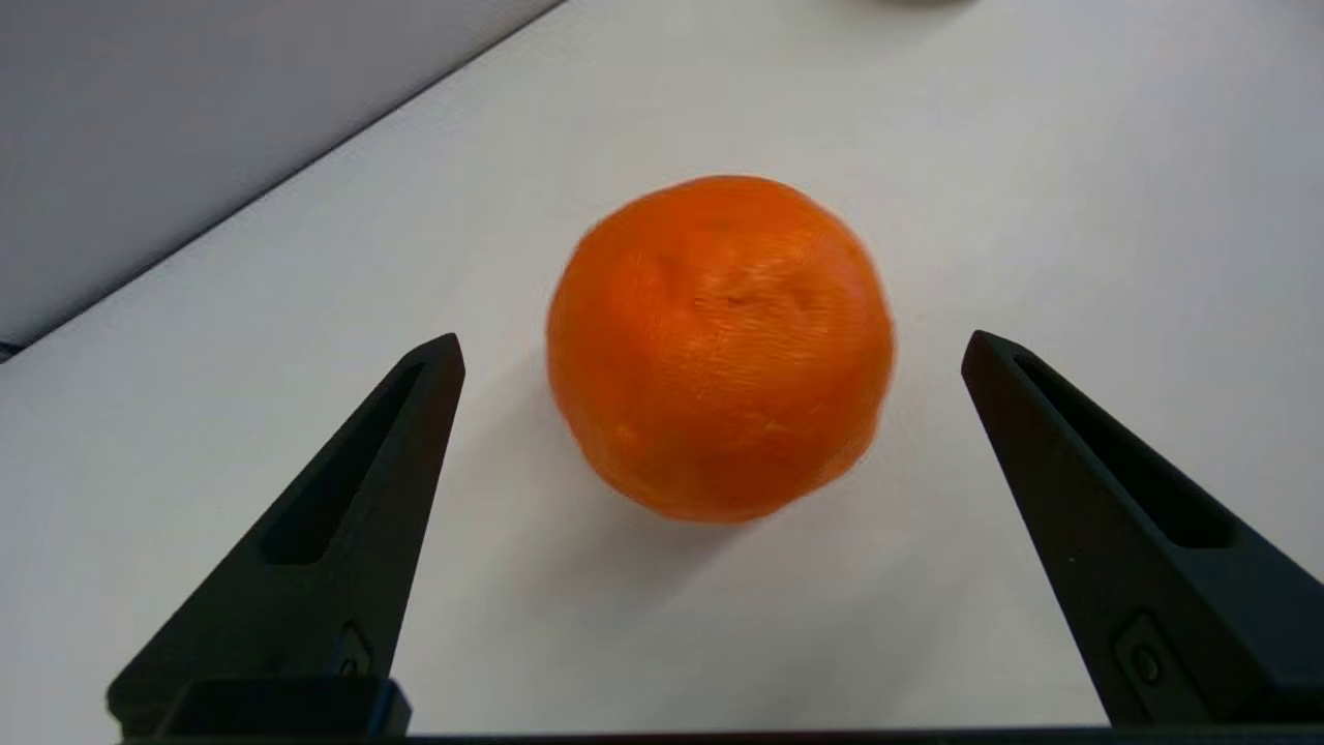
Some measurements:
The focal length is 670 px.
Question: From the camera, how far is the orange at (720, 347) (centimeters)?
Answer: 12.0 cm

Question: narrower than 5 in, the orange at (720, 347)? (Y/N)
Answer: Y

